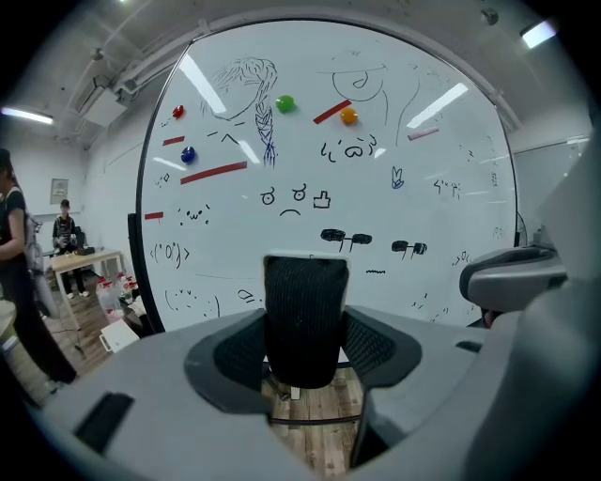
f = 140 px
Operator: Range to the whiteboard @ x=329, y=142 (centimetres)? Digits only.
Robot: 18.9
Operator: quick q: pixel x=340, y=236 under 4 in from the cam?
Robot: No.
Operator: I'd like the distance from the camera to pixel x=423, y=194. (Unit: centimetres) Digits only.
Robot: 19.9
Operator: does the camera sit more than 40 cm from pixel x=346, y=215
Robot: No.
